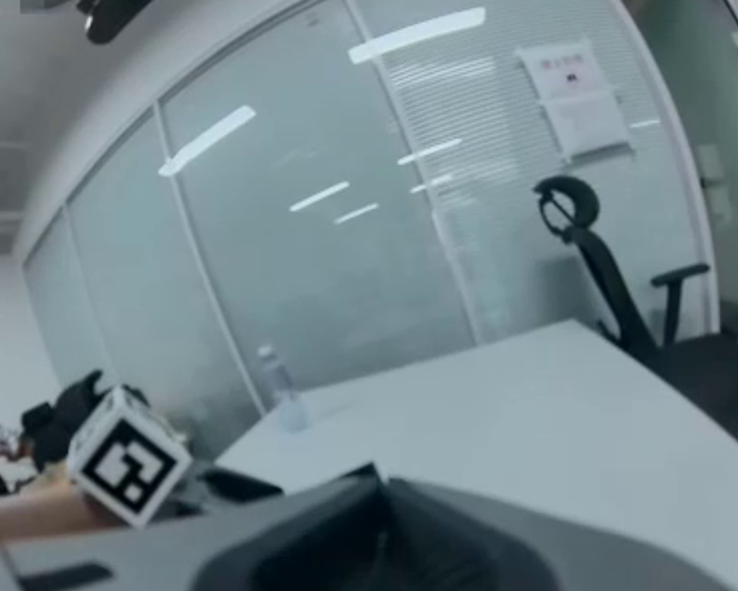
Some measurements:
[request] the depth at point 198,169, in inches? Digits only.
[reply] 53.3
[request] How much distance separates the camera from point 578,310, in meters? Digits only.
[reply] 1.035
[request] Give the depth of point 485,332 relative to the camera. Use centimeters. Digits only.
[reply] 113.3
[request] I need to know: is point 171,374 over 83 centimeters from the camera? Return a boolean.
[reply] true
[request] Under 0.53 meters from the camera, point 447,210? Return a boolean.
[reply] false
